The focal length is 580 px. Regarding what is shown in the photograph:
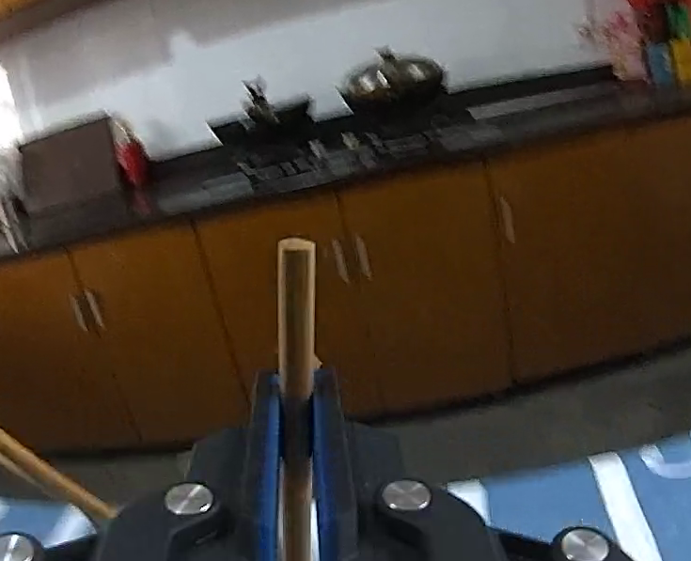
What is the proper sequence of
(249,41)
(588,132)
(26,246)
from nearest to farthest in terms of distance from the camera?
1. (588,132)
2. (26,246)
3. (249,41)

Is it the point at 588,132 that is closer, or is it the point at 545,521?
the point at 545,521

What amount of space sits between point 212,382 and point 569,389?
104.2 cm

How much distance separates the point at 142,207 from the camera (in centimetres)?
157.2

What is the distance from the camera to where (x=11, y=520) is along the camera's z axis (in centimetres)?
52.8

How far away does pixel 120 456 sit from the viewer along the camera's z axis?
174.0cm

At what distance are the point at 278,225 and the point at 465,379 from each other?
677 millimetres

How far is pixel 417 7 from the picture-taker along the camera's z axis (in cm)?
177.3

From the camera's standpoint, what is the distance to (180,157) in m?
1.935

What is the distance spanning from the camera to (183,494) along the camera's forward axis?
0.078 metres

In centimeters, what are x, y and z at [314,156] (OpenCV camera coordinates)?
(-8.4, -34.1, 156.6)

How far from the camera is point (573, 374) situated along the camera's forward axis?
1669 millimetres

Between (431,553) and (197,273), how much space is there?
147.3 cm

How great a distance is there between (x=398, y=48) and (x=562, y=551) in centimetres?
193.3

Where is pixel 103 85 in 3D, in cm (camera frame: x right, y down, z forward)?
(-86.1, -69.5, 186.2)

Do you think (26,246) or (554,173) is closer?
(554,173)

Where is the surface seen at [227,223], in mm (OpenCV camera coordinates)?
(-299, -145, 1440)

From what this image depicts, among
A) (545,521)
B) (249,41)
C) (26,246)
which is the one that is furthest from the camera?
(249,41)

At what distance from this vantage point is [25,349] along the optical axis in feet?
5.179

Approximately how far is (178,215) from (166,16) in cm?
84.6

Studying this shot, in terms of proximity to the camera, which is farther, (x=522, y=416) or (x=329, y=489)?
(x=522, y=416)

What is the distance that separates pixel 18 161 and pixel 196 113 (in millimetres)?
723

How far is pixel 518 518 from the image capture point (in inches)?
17.35
